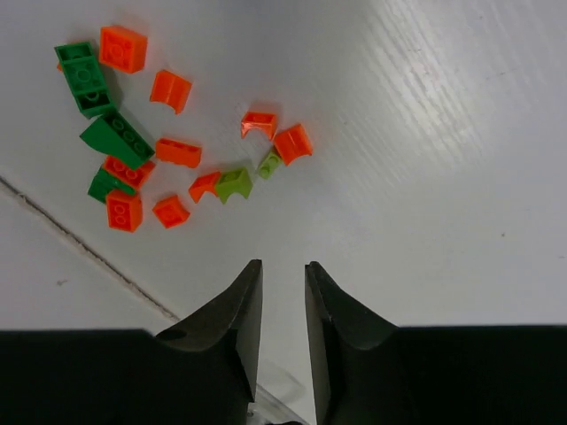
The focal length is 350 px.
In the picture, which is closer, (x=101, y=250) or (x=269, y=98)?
(x=269, y=98)

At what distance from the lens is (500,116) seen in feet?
0.56

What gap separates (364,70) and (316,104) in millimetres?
28

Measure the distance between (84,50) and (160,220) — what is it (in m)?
0.10

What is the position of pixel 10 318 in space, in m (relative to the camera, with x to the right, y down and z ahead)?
(-0.238, 0.086, 0.294)

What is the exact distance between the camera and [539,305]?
23.1 cm

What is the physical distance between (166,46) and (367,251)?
161 mm

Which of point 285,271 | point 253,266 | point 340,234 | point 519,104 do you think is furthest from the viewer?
point 285,271

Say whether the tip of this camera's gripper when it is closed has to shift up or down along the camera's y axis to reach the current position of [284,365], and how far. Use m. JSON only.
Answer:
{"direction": "down", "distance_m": 0.106}

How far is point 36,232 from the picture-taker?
23.6 centimetres

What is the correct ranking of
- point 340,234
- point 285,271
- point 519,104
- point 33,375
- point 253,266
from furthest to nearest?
point 285,271, point 340,234, point 519,104, point 253,266, point 33,375

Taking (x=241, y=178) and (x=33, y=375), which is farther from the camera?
(x=241, y=178)

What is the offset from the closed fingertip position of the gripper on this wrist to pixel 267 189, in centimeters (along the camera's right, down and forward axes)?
(-1.0, -3.8, 5.8)

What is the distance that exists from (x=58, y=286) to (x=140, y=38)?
20.1 centimetres

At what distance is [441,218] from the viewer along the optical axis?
0.670 ft

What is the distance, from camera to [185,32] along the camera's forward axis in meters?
0.17

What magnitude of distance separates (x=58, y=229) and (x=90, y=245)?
0.076 feet

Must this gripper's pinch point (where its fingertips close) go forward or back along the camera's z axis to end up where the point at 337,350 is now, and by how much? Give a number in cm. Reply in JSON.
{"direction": "back", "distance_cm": 8.2}

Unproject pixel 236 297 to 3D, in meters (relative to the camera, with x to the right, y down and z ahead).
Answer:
(-0.015, 0.024, 0.101)

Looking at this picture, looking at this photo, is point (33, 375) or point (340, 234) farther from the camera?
point (340, 234)

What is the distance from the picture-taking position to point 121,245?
24.4 cm

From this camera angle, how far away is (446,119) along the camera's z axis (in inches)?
6.82

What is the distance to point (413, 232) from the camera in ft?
0.69

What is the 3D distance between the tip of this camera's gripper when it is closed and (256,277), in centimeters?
2.5

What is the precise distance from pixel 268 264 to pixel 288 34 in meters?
0.14

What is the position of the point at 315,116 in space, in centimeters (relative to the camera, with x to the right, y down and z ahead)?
(1.3, -5.2, 18.0)

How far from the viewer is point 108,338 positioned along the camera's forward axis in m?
0.03
